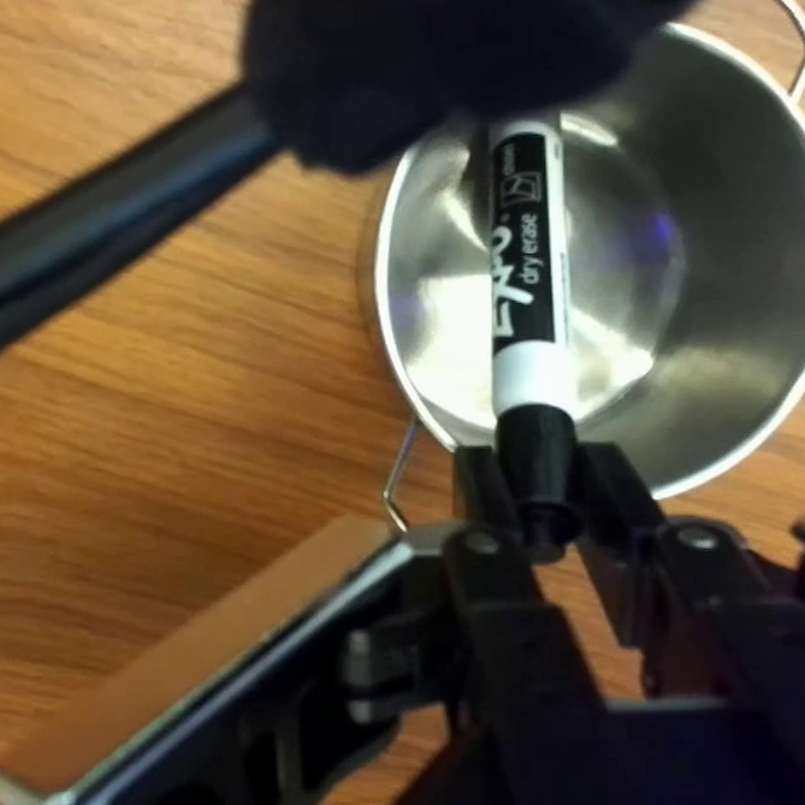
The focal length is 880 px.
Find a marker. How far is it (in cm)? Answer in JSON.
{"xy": [532, 373], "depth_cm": 16.8}
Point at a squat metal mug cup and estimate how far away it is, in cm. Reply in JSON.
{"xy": [703, 193], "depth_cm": 21.8}
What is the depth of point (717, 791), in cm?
8.4
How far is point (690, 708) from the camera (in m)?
0.096
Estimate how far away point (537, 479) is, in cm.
15.5
